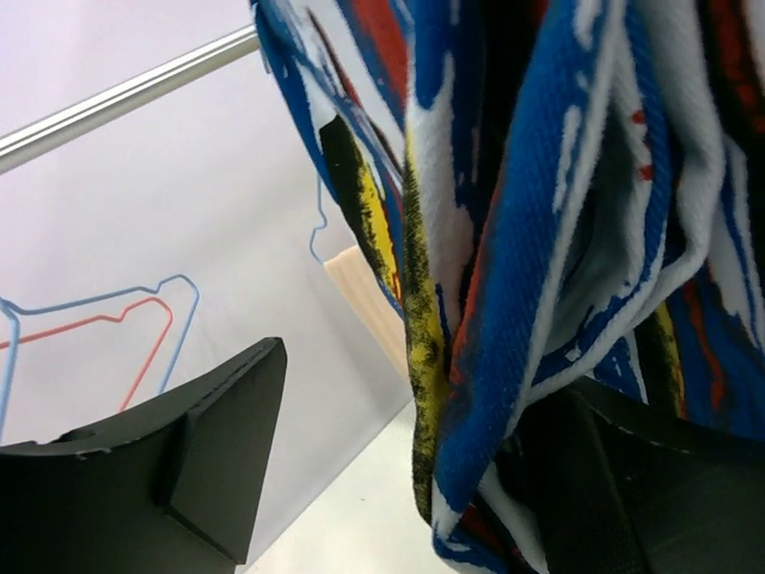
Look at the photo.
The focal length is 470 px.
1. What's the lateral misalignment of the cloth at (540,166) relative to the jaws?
right 2.0 centimeters
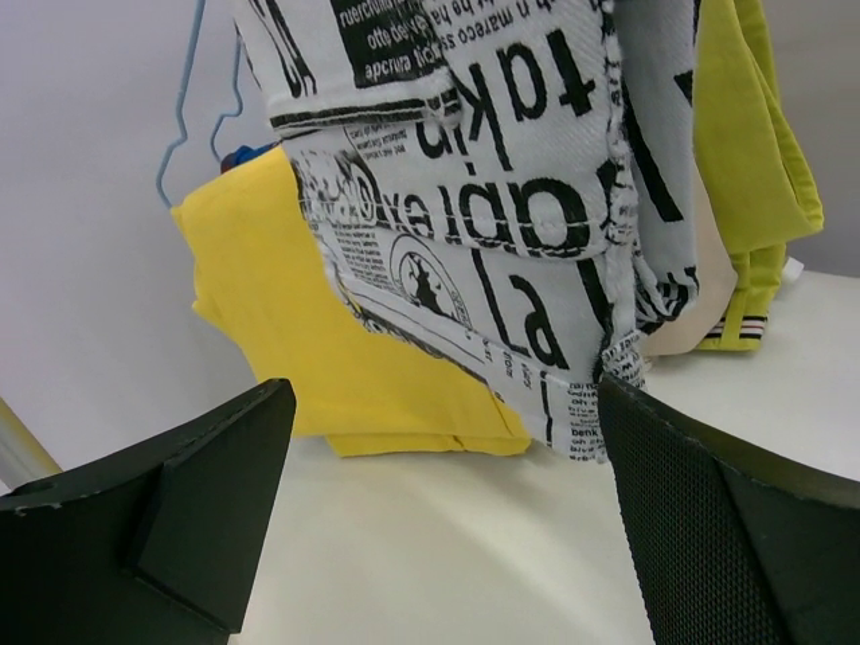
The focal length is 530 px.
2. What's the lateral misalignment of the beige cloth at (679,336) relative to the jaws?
right 19.0 centimeters
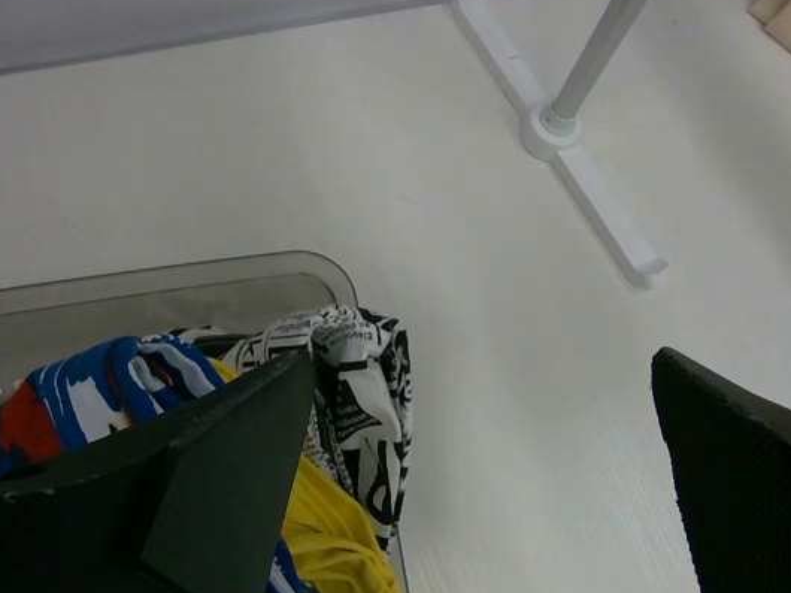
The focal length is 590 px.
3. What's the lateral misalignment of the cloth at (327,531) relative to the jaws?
left 8.7 centimeters
